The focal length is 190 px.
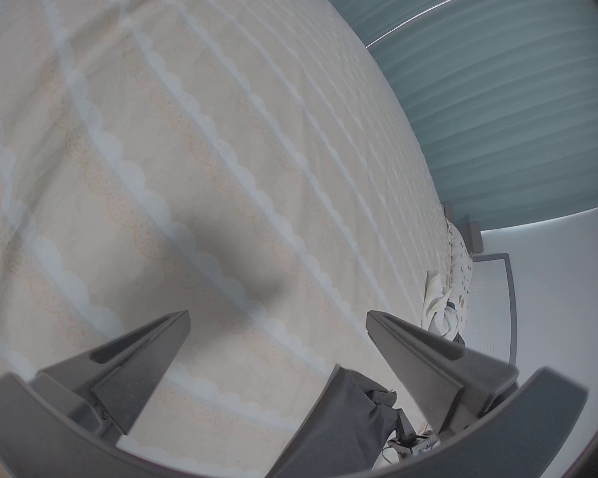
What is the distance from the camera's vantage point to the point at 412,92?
963 mm

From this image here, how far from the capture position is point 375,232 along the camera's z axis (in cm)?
32.7

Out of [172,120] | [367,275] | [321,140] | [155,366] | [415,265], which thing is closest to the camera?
[155,366]

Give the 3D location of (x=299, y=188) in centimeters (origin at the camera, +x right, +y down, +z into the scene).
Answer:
(0.1, -5.5, 20.6)

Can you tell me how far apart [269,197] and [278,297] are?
0.09m

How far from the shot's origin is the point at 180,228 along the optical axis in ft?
0.40

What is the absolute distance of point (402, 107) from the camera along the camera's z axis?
1.07m

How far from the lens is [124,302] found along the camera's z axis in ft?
0.29

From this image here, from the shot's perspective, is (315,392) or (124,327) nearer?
(124,327)

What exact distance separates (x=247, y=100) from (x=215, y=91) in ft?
0.12

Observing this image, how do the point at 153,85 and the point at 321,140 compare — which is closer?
the point at 153,85

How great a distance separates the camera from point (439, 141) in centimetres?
110.8

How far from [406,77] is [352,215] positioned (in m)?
1.33

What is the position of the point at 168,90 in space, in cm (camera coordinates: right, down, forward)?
(-10.8, -12.5, 11.1)

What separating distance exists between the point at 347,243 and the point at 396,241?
0.655ft

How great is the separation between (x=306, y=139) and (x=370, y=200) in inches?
6.43

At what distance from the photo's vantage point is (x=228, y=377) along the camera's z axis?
133mm

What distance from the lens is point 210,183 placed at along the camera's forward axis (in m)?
0.14

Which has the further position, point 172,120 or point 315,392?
point 315,392

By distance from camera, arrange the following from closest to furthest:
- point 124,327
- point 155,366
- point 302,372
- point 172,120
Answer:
point 155,366 → point 124,327 → point 172,120 → point 302,372

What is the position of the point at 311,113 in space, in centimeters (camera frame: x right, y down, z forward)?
(2.1, -17.6, 23.9)

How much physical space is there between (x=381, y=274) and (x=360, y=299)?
0.08m

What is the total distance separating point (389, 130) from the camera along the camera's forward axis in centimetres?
51.6
